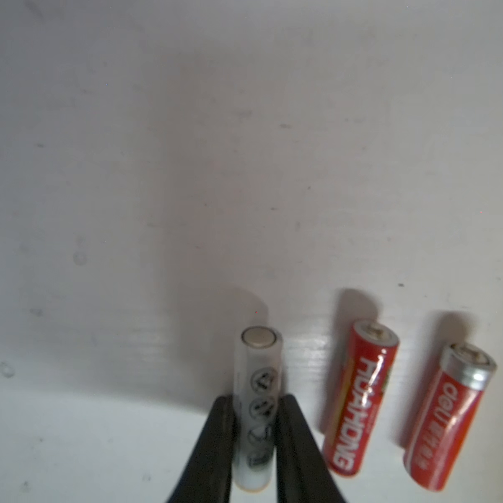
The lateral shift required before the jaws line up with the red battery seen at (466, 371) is 0.061 m right.
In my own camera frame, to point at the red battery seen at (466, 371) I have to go up.
